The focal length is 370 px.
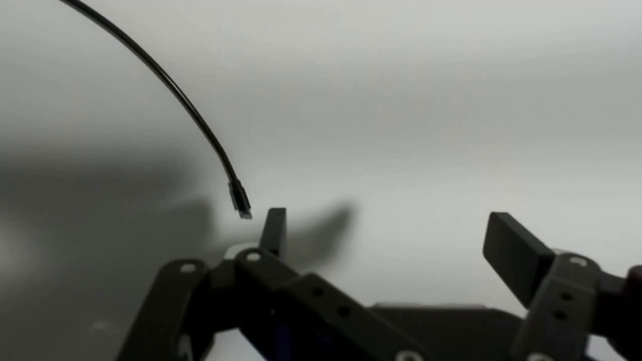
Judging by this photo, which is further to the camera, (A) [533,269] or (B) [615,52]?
(B) [615,52]

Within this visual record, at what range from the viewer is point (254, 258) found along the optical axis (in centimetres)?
11.4

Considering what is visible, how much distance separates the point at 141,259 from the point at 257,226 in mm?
80

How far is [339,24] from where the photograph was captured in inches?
8.02

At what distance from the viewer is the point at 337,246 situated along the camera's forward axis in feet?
0.85

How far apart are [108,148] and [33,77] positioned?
49 mm

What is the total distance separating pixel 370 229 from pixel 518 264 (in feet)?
0.42

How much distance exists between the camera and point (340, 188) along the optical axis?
0.796 feet

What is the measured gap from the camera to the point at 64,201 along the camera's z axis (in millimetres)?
222

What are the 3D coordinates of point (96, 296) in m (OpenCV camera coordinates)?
(-0.153, 0.077, 0.250)

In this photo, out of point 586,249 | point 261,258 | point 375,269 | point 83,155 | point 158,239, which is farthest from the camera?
point 586,249

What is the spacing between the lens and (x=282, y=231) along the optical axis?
0.447 ft

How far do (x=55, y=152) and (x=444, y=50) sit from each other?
23.2 centimetres

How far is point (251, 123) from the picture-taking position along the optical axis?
21.9 cm

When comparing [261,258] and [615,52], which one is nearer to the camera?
[261,258]

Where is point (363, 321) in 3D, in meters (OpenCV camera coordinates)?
(0.009, 0.030, 0.081)

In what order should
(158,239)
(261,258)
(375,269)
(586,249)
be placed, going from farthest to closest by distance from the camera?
1. (586,249)
2. (375,269)
3. (158,239)
4. (261,258)

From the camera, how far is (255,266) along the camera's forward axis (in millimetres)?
111

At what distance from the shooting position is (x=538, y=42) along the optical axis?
22.3cm

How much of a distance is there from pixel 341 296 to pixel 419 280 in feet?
0.69

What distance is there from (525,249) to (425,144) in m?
0.12

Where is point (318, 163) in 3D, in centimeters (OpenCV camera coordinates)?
(-0.2, -1.2, 23.4)

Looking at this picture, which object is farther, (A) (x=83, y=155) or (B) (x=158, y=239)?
(B) (x=158, y=239)
